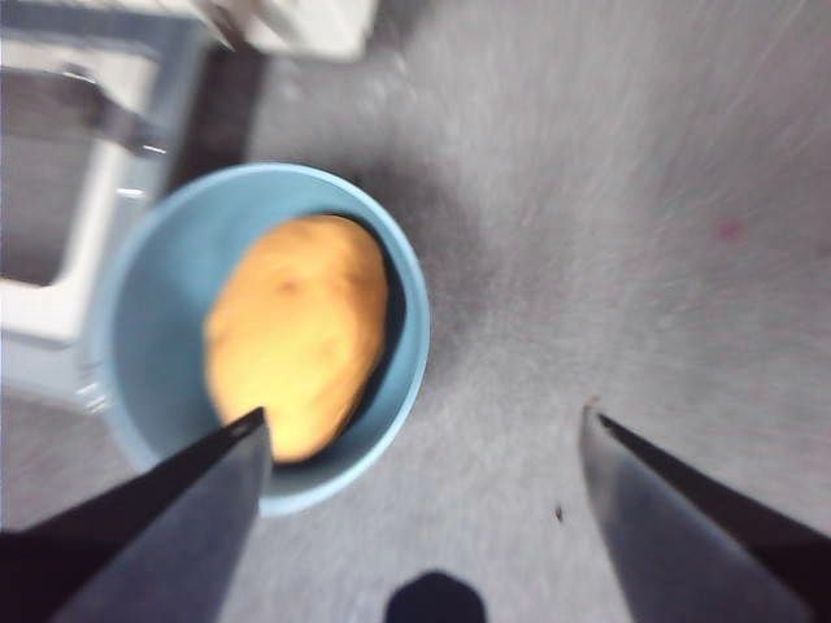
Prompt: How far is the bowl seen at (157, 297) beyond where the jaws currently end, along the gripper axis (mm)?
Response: 104 millimetres

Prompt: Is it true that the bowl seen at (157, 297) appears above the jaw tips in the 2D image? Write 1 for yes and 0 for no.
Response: 1

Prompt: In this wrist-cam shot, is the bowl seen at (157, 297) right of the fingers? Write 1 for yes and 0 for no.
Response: 0

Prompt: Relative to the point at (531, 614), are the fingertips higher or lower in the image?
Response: higher

